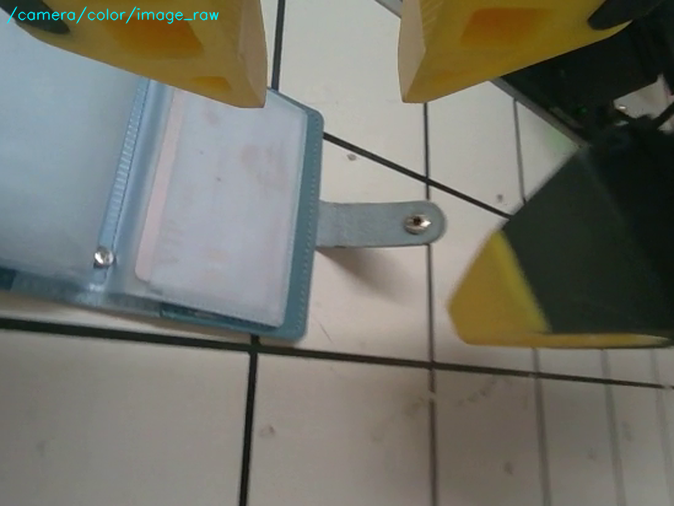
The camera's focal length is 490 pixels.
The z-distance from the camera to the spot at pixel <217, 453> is 0.163 m.
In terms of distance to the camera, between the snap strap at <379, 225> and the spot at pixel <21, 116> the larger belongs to the snap strap at <379, 225>.
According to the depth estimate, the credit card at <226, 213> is 0.175 m from the camera.
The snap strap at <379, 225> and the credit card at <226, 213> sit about 0.067 m from each other.
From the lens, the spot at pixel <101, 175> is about 0.150 m away.
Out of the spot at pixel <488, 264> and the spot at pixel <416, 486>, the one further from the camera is the spot at pixel <416, 486>.
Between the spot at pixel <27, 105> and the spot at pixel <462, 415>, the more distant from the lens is the spot at pixel <462, 415>.
